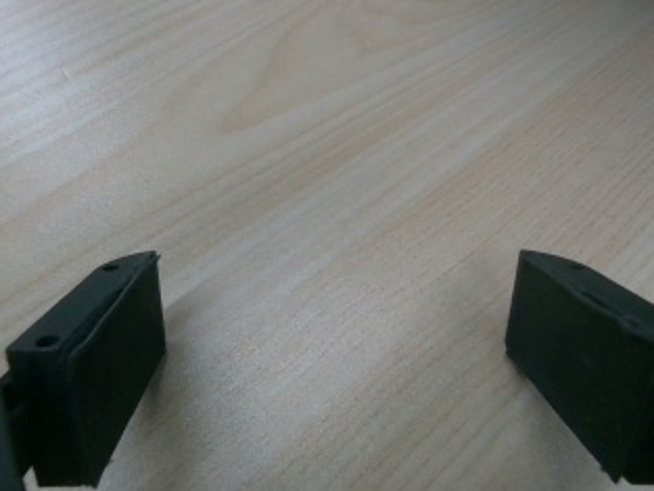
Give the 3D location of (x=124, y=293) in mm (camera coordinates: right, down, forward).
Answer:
(-33, 8, 71)

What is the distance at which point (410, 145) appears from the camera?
13.2 centimetres

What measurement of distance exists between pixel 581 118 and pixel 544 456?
3.95 inches

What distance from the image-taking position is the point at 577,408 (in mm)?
74

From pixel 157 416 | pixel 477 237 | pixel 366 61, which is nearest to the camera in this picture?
pixel 157 416

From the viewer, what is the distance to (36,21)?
5.95 inches

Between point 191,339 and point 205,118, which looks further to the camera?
point 205,118

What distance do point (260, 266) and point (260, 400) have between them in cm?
3.2

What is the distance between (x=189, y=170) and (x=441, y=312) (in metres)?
0.076

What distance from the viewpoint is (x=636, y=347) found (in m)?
0.063

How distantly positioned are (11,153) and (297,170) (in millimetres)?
82

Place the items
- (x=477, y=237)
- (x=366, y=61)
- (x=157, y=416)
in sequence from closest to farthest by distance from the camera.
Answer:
(x=157, y=416) < (x=477, y=237) < (x=366, y=61)

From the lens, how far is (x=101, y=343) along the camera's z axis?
0.064m

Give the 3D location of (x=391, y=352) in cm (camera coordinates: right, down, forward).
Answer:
(1.4, 2.4, 10.3)

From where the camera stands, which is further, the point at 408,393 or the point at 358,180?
the point at 358,180

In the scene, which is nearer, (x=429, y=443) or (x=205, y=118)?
(x=429, y=443)

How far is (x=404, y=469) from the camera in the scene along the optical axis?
9.1 cm

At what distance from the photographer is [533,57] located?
155 millimetres

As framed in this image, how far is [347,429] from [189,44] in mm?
129

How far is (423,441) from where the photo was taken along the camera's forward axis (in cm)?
9.4

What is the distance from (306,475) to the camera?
90mm

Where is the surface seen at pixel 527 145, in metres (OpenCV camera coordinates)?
(0.058, -0.029, 0.135)
